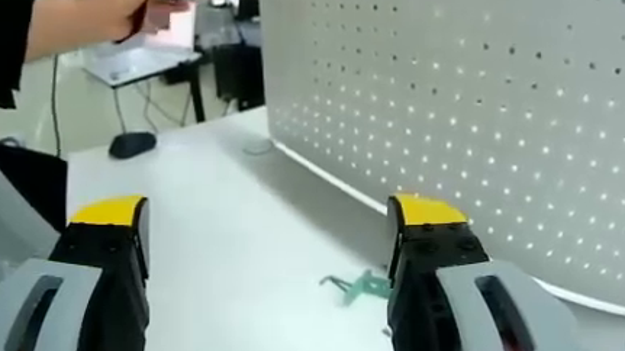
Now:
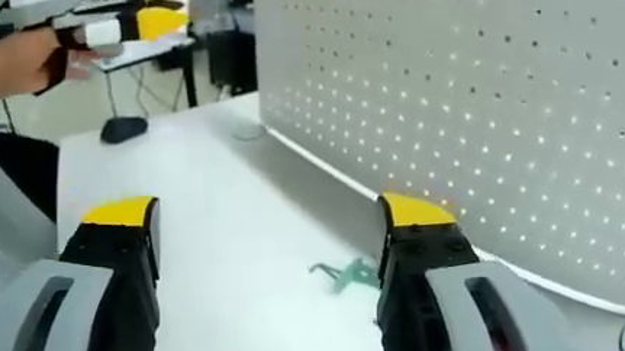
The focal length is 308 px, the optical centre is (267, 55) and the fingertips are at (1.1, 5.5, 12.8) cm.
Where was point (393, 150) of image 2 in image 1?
[401, 163]
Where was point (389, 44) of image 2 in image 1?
[395, 58]
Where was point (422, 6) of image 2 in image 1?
[428, 20]
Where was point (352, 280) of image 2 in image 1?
[362, 292]
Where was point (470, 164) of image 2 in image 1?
[477, 175]
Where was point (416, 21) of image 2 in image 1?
[422, 35]
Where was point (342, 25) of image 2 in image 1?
[349, 40]
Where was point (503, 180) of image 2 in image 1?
[510, 190]
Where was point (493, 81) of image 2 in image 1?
[499, 94]
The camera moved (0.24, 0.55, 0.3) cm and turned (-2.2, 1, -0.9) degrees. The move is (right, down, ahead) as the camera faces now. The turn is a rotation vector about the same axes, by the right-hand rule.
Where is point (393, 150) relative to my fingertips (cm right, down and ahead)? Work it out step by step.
Match in image 1: (401, 163)
Lens distortion: too large to triangulate
Depth by eye ~ 31.5 cm
Right of the camera ~ 14.3 cm
Down from the camera ~ 10.7 cm
Offset = (right, down, depth) - fingertips = (14.3, 10.7, 31.5) - (1.1, 5.5, 12.8) = (13.2, 5.2, 18.7) cm
Would closing now pinch that exact spot? no
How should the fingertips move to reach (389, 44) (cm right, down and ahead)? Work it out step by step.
Match in image 1: (395, 58)
Lens distortion: small
Without the rotation = (395, 58) rotated by (2.2, -1, 0.9) degrees = (389, 48)
Disparity in y = 48 - 44 = 4 px, too small to triangulate
Depth by eye ~ 30.4 cm
Right of the camera ~ 12.8 cm
Down from the camera ~ -1.1 cm
Offset = (right, down, depth) - fingertips = (12.8, -1.1, 30.4) - (1.1, 5.5, 12.8) = (11.7, -6.6, 17.6) cm
Would closing now pinch that exact spot? no
